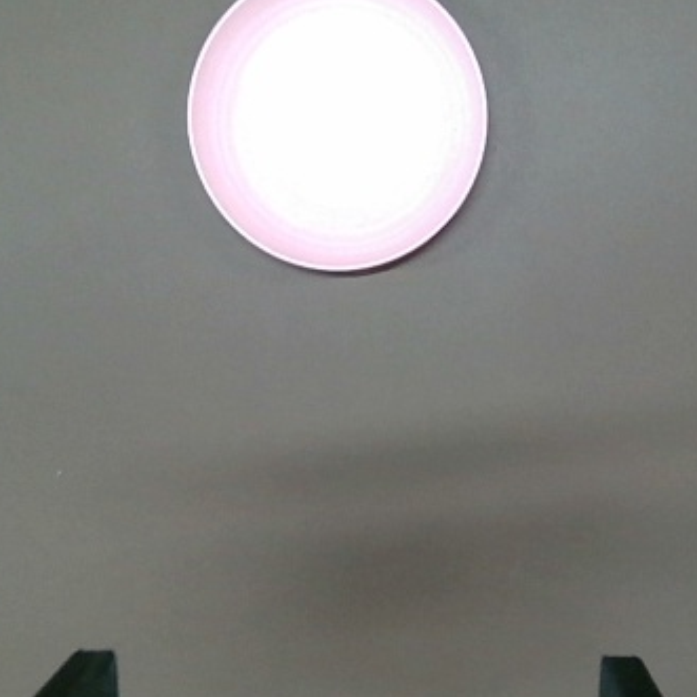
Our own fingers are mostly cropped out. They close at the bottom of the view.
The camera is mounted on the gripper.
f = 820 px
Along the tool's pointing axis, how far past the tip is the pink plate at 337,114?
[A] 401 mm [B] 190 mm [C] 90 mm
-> [A]
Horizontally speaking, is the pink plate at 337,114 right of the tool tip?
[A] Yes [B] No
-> [B]
